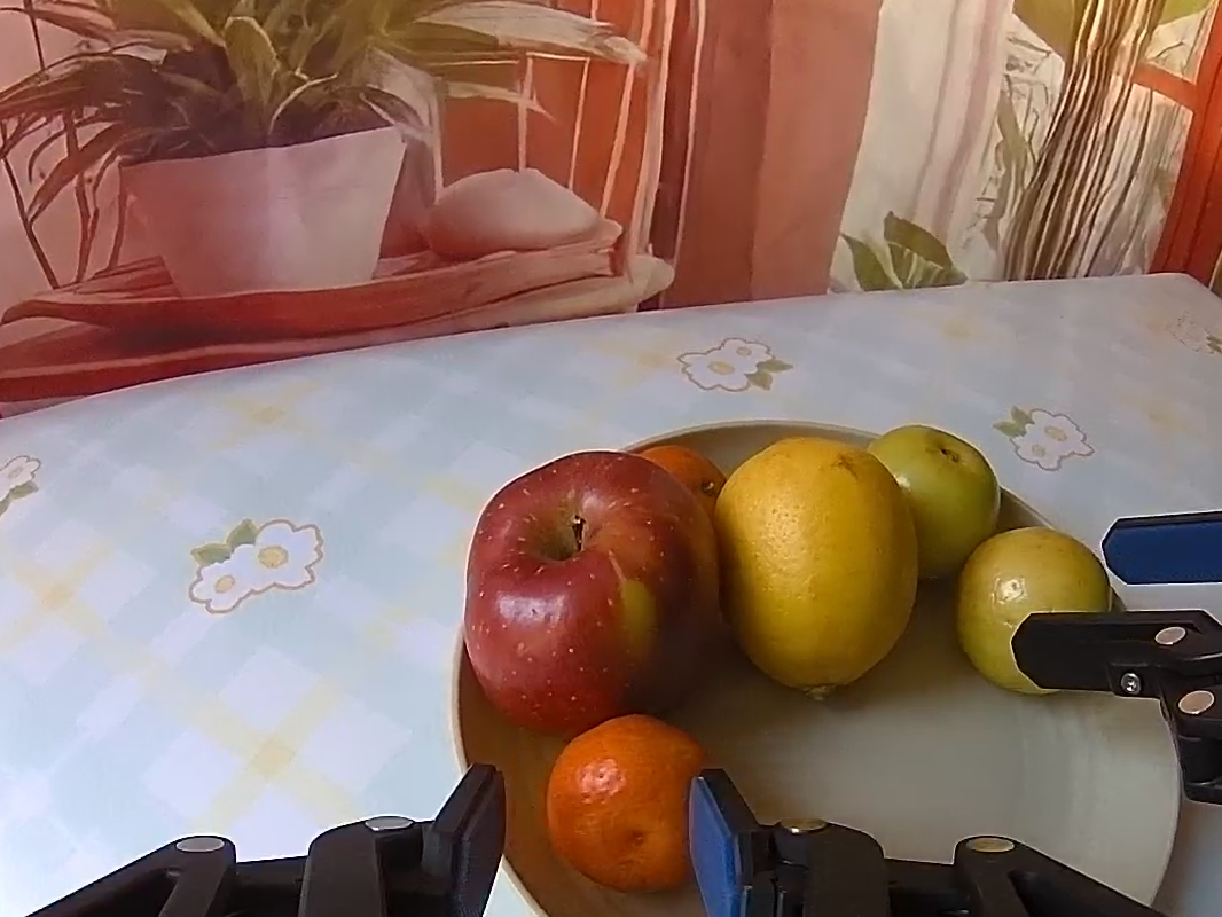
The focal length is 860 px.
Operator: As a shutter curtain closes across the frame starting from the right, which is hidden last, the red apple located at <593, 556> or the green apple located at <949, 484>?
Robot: the red apple
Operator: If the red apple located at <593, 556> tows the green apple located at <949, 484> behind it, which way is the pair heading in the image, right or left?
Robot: left
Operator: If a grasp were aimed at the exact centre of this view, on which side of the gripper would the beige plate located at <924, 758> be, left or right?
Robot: right
